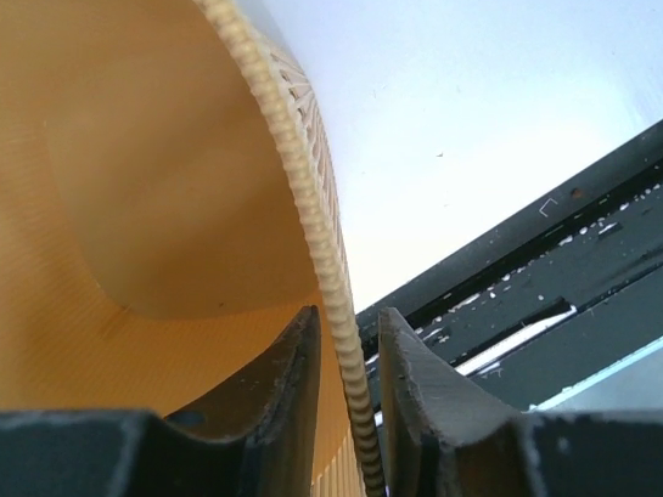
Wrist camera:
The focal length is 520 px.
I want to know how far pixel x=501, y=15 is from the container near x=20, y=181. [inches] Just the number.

13.1

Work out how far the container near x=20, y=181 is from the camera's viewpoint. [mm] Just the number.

340

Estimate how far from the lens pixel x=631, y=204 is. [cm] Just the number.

38.1

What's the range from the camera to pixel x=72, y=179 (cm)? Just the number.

36.9

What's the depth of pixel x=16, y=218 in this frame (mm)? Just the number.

338

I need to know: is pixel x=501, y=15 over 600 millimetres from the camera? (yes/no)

no

